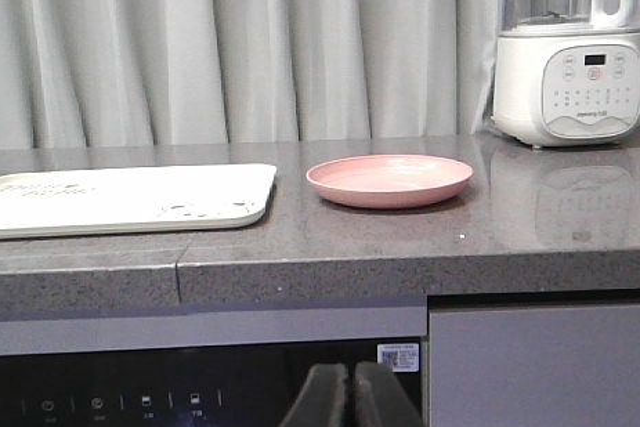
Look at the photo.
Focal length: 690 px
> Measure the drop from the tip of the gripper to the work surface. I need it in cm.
14.4 cm
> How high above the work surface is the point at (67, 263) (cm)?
0.0 cm
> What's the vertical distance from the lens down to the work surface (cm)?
21.2 cm
